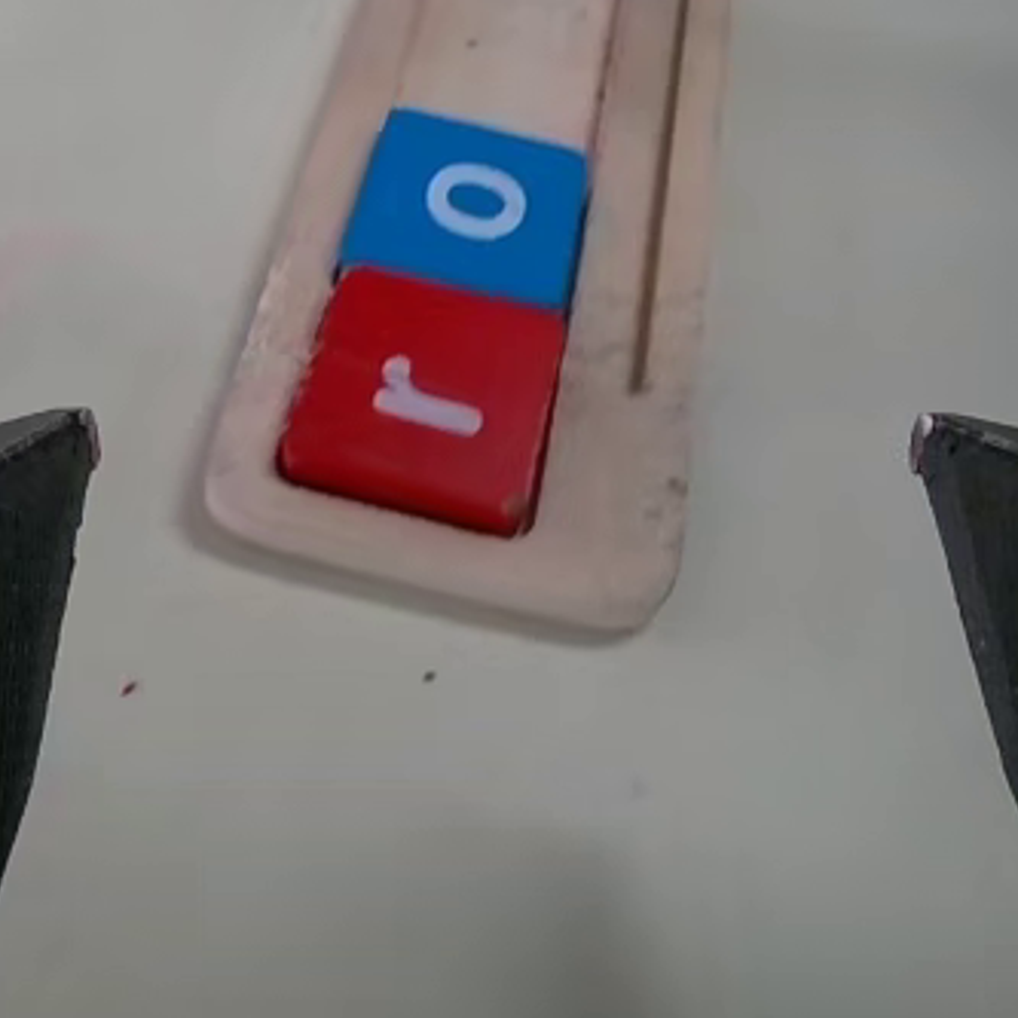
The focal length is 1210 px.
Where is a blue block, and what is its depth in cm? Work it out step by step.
Position in the image: (469, 209)
Endpoints: (363, 187), (580, 227)
Apparent size = √((580 − 363)² + (227 − 187)²) = 221 px
Real size ≈ 3.1 cm
Depth = focal length × real size ÷ apparent size = 1210 × 3.1 ÷ 221 = 17.0 cm
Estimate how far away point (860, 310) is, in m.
0.181
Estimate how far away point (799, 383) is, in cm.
17.2
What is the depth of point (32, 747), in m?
0.087
